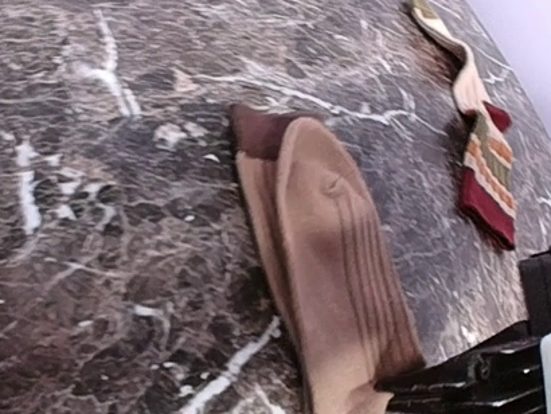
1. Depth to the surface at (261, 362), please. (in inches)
7.2
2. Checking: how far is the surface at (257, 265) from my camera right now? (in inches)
8.0
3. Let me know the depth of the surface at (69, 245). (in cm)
15.8
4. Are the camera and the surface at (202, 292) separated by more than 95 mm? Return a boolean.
True
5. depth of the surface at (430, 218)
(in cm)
30.2
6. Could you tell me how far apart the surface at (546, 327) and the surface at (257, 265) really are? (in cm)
12.4
